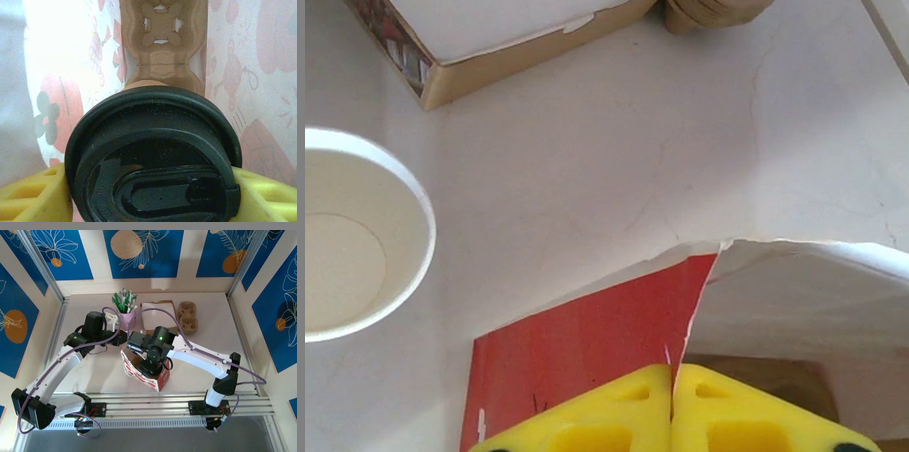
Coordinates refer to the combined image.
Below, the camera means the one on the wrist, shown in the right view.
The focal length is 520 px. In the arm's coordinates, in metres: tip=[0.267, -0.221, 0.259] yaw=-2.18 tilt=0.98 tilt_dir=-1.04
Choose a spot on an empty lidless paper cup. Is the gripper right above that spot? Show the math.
Empty lidless paper cup: at (321, 232)
Spot straight below the gripper: (442, 412)
Error right in the picture ≈ -0.077 m
Error up in the picture ≈ 0.090 m
Picture right, in the arm's axes = (cos(yaw), sin(yaw)) = (cos(-2.18), sin(-2.18)) = (-0.572, -0.820)
Picture up, in the arm's axes = (-sin(yaw), cos(yaw)) = (0.820, -0.572)
Move = error right × picture right + error up × picture up = -0.077 × (-0.572, -0.820) + 0.090 × (0.820, -0.572) = (0.118, 0.012) m
Goal = tip + move = (0.267, -0.221) + (0.118, 0.012) = (0.385, -0.209) m
Length of the move = √(0.118² + 0.012²) = 0.119 m
Lined up (within 0.02 m)? 0.119 ≥ 0.02, so no
